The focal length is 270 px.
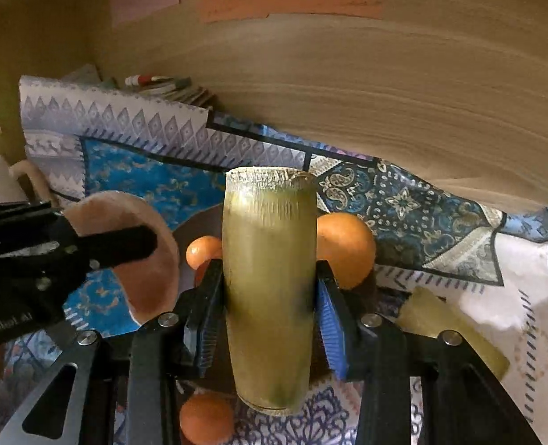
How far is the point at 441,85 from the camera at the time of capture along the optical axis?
202 mm

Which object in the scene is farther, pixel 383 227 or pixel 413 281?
pixel 383 227

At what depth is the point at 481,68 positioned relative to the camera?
0.169 metres

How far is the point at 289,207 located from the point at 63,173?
342 millimetres

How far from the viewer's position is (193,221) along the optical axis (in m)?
0.267

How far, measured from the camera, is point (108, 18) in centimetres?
27.9

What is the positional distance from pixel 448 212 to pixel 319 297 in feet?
0.760

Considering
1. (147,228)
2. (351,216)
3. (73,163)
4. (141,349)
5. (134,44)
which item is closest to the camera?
(141,349)

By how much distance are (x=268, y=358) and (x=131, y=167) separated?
0.260 m

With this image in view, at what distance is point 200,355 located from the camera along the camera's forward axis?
0.070m

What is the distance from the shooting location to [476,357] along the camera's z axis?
56mm

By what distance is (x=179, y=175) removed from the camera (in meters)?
0.282

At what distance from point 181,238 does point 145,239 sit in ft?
0.408

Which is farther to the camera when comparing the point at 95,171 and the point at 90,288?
the point at 95,171

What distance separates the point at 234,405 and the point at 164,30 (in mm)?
413

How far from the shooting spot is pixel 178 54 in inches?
11.62

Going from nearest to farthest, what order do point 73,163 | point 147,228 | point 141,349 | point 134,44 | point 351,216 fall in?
point 141,349 → point 147,228 → point 351,216 → point 73,163 → point 134,44

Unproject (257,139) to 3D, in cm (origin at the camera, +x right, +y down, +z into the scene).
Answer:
(-1.9, -9.5, 30.7)

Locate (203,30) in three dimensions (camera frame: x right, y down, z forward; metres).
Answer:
(-0.083, -0.226, 0.260)

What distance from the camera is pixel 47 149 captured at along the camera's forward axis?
9.32 inches

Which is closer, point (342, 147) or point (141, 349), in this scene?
point (141, 349)

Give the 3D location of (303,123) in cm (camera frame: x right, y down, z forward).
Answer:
(3.4, -11.3, 29.9)

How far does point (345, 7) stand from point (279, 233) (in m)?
0.231
